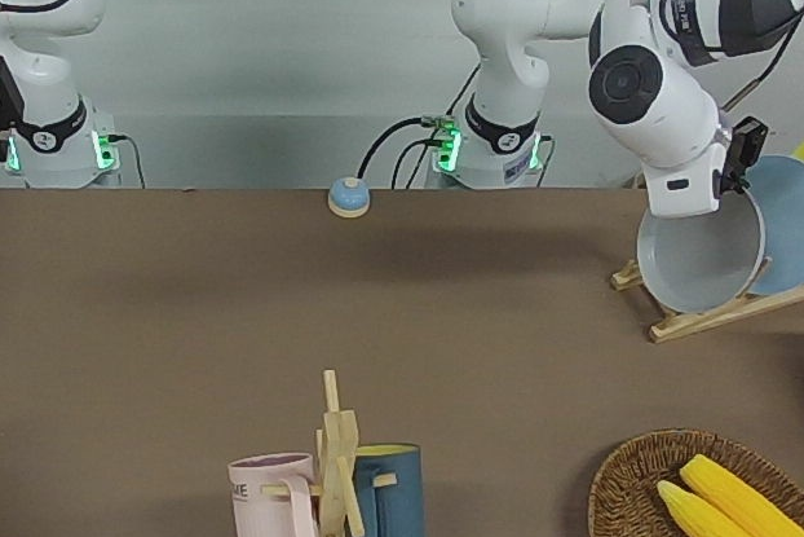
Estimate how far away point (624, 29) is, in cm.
76.7
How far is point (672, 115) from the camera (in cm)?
74.7
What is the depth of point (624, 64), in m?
0.744
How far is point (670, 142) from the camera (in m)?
0.779
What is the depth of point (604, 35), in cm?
80.2
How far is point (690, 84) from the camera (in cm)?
75.2
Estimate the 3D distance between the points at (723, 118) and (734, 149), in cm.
6.7
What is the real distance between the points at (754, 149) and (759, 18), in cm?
25.6
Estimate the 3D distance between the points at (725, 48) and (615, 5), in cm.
11.3
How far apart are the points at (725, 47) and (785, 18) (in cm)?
5.0
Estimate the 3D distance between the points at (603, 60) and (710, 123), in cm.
13.8
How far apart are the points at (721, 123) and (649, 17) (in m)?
0.138
